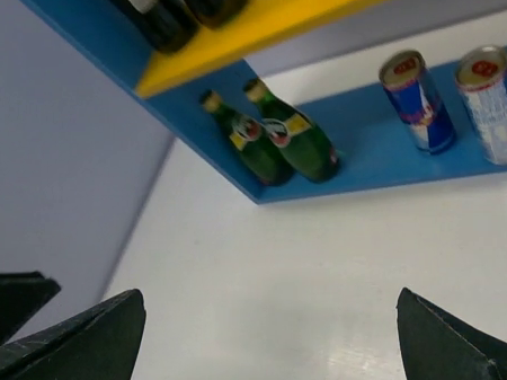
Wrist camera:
Is the beverage located at (x=303, y=142)'s width under 10 cm?
Yes.
From this vantage point, how far off is the slim can located at (x=406, y=80)?
48.1 cm.
